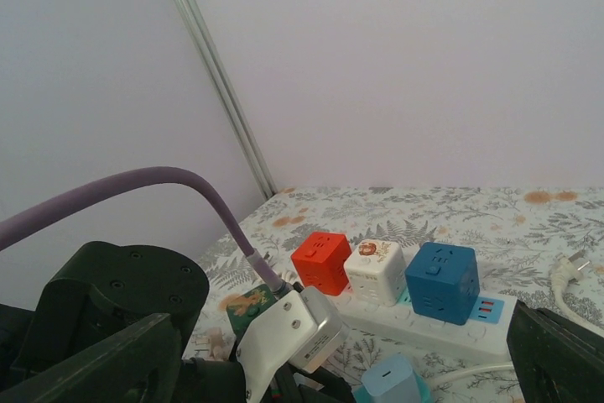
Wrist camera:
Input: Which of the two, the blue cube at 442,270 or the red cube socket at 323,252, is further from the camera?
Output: Looks like the red cube socket.
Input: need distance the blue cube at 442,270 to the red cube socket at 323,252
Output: Approximately 6.3 inches.
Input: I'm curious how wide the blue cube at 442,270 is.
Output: Maybe 3.4 inches.
